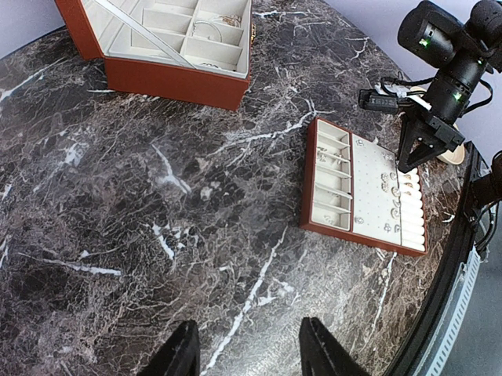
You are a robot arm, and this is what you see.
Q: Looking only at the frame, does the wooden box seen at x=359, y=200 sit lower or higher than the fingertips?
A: The wooden box seen at x=359, y=200 is higher in the frame.
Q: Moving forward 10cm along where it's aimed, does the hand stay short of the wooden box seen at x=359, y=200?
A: yep
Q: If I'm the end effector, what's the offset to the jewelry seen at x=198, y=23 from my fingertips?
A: Should be 7.4cm left, 17.4cm up and 35.6cm forward.
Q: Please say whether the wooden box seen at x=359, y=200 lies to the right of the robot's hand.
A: yep
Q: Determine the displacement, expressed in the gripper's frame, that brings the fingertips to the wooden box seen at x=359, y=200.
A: The gripper should go 14.2cm right, 5.6cm down and 22.6cm forward.
